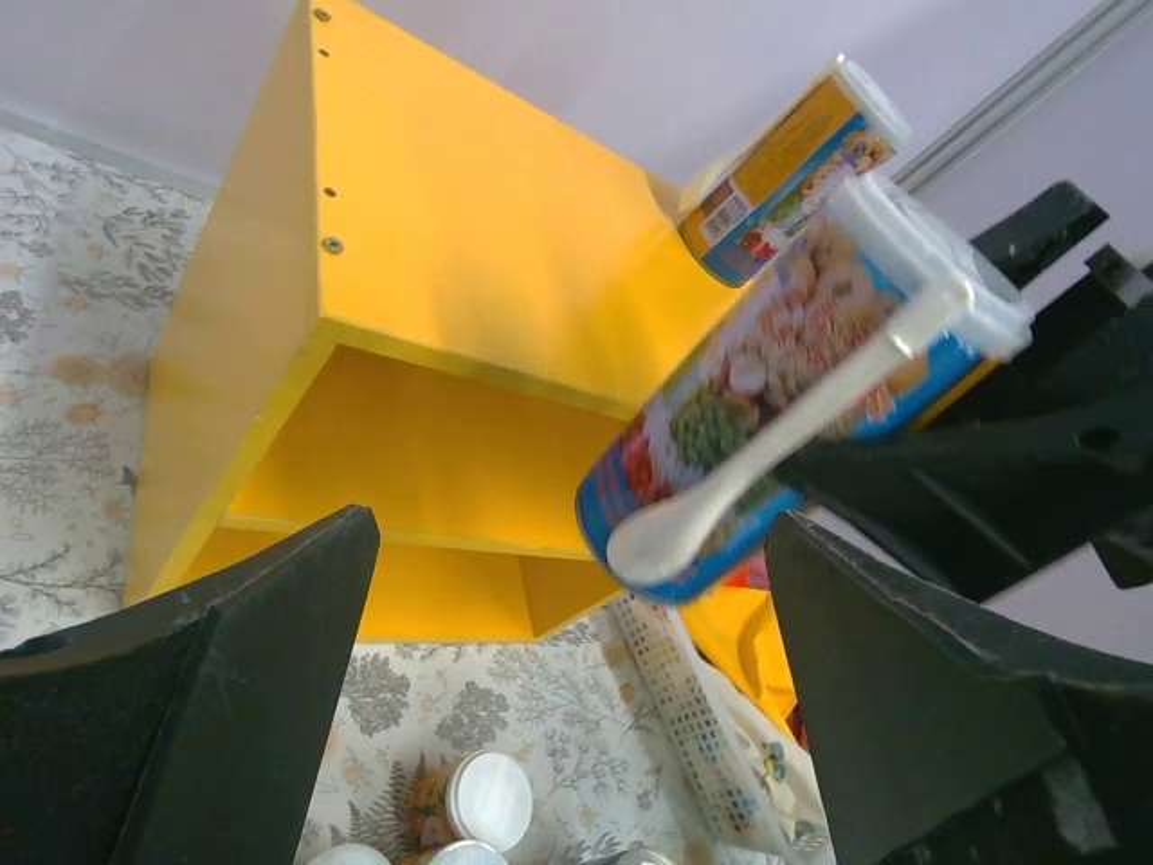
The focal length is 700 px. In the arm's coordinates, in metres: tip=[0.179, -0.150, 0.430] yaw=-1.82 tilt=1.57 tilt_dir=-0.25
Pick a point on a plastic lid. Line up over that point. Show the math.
Plastic lid: pixel (490, 793)
Where the gripper would land: (118, 843)
Offset right in the picture ≈ 0.204 m
Offset up in the picture ≈ 0.043 m
Picture right, in the arm's axes = (cos(yaw), sin(yaw)) = (cos(-1.82), sin(-1.82)) = (-0.247, -0.969)
Picture up, in the arm's axes = (-sin(yaw), cos(yaw)) = (0.969, -0.247)
Move = offset right × picture right + offset up × picture up = 0.204 × (-0.247, -0.969) + 0.043 × (0.969, -0.247) = (-0.009, -0.208) m
Target = tip + move = (0.179, -0.150) + (-0.009, -0.208) = (0.170, -0.358) m
Length of the move = √((-0.009)² + (-0.208)²) = 0.208 m
Already lined up (within 0.02 m)? 0.208 ≥ 0.02, so no
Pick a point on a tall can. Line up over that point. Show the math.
Tall can: pixel (842, 127)
Where the gripper would land: (118, 843)
Offset right in the picture ≈ 0.170 m
Offset up in the picture ≈ 0.330 m
Picture right, in the arm's axes = (cos(yaw), sin(yaw)) = (cos(-1.82), sin(-1.82)) = (-0.247, -0.969)
Picture up, in the arm's axes = (-sin(yaw), cos(yaw)) = (0.969, -0.247)
Move = offset right × picture right + offset up × picture up = 0.170 × (-0.247, -0.969) + 0.330 × (0.969, -0.247) = (0.278, -0.246) m
Target = tip + move = (0.179, -0.150) + (0.278, -0.246) = (0.457, -0.396) m
Length of the move = √(0.278² + (-0.246)²) = 0.371 m
Already lined up (within 0.02 m)? 0.371 ≥ 0.02, so no
